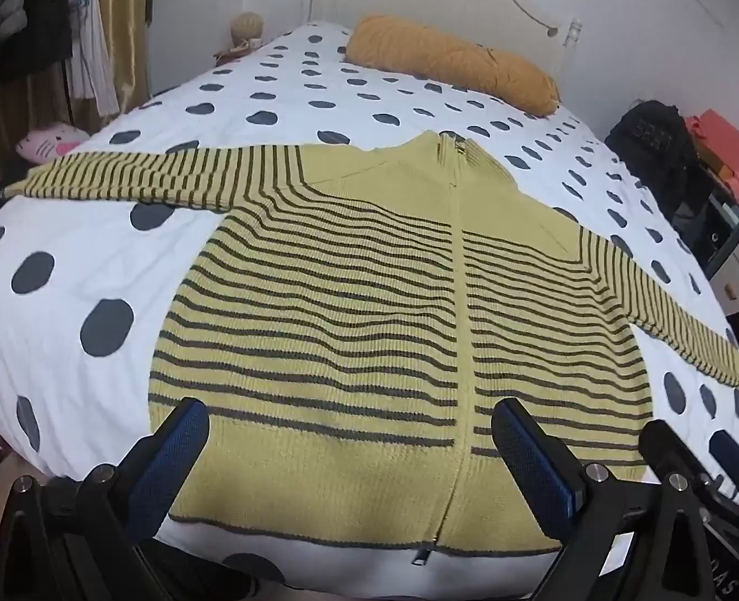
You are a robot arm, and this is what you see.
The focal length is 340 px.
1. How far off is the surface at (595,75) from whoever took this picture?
Around 134.7 centimeters
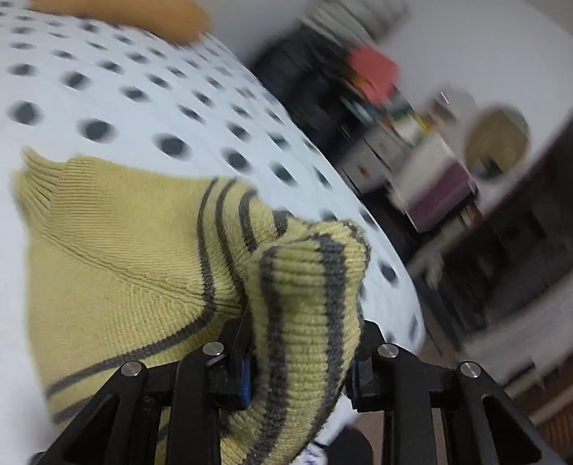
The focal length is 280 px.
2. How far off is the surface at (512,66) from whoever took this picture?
Around 120.5 centimeters
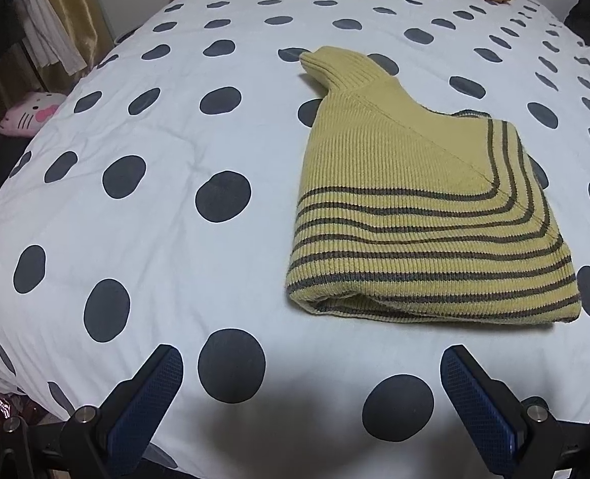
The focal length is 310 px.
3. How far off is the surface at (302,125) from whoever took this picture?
Around 36.1 centimeters
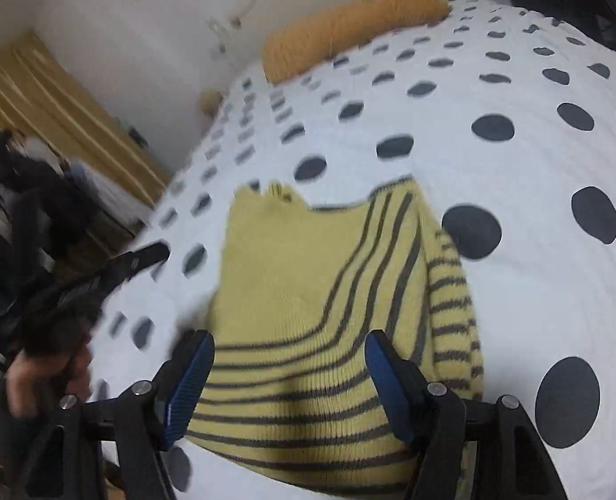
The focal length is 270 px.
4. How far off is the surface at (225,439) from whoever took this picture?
Around 15.1 centimeters
